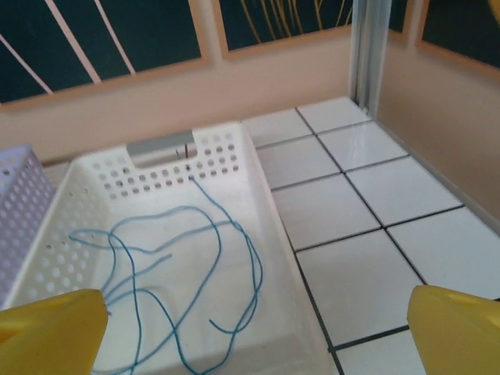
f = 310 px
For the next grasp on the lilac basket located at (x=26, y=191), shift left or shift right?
left
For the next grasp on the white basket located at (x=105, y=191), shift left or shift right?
left
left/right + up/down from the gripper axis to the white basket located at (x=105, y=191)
0.183m to the left, then 0.099m down
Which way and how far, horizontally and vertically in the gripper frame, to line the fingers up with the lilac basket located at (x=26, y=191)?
0.276m to the left, then 0.096m down
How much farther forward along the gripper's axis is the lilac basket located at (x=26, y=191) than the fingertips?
0.266m
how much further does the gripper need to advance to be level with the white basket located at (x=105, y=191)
0.274m
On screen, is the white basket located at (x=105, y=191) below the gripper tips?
no
